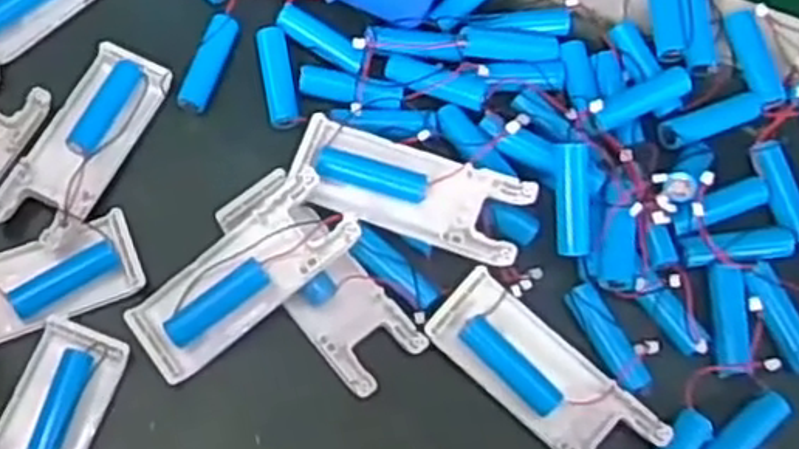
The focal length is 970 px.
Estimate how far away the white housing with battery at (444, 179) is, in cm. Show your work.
Endpoints: (290, 172), (517, 247)
True size ≈ 10.9 cm
Size in pixels = √((517 − 290)² + (247 − 172)²) = 239 px
Depth = focal length × true size / size in pixels = 970 × 10.9 / 239 = 44.2 cm
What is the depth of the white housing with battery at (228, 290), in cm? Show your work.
Endpoints: (163, 378), (354, 218)
True size ≈ 11.1 cm
Size in pixels = √((354 − 163)² + (378 − 218)²) = 249 px
Depth = focal length × true size / size in pixels = 970 × 11.1 / 249 = 43.2 cm
